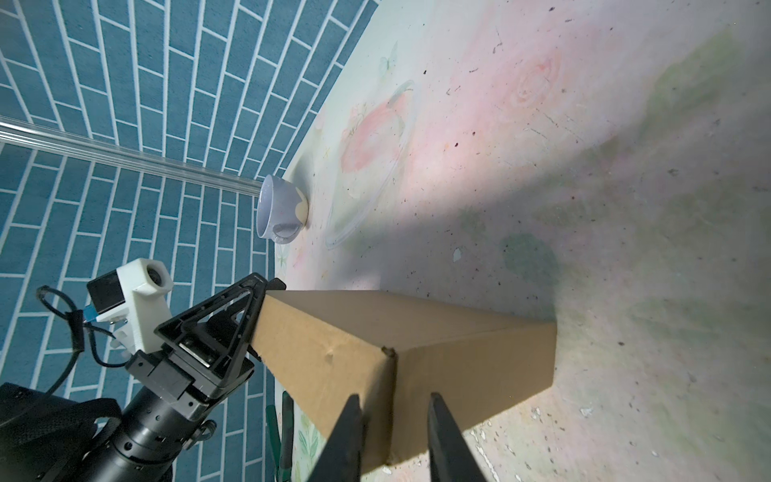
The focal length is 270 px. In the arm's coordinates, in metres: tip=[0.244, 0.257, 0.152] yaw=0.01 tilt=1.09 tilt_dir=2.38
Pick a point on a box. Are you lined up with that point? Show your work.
Box: pixel (376, 333)
Spot straight below the gripper: (403, 404)
Gap right in the image ~ -0.020 m
Gap up in the image ~ 0.021 m
Image right, in the arm's axes = (cos(yaw), sin(yaw)) = (cos(0.01), sin(0.01)) = (1.000, 0.010)
Image up, in the arm's axes = (-sin(yaw), cos(yaw)) = (-0.010, 1.000)
Move = gap right * image right + gap up * image up = -0.020 * (1.000, 0.010) + 0.021 * (-0.010, 1.000) = (-0.020, 0.021) m
New position = tip + move = (0.244, 0.257) + (-0.020, 0.021) = (0.224, 0.278) m
Length of the move = sqrt((-0.020)**2 + 0.021**2) = 0.029 m
Lined up (within 0.02 m)? 0.029 >= 0.02, so no
